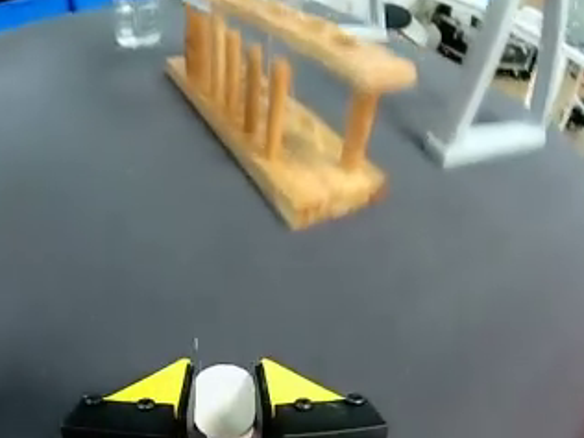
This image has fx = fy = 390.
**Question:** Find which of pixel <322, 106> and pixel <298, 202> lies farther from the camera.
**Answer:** Pixel <322, 106>.

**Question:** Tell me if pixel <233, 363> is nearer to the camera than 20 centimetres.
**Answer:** Yes.

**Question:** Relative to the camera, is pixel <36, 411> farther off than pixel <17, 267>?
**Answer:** No.

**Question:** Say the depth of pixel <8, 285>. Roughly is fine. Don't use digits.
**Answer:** Sixteen centimetres.

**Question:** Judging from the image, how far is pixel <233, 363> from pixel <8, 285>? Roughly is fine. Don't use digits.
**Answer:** Twelve centimetres.

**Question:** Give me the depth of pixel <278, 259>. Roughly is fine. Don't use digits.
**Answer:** Nineteen centimetres.

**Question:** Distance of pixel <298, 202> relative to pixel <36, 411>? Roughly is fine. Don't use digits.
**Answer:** Sixteen centimetres.

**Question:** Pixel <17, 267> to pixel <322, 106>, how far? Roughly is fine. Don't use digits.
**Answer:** Twenty-seven centimetres.

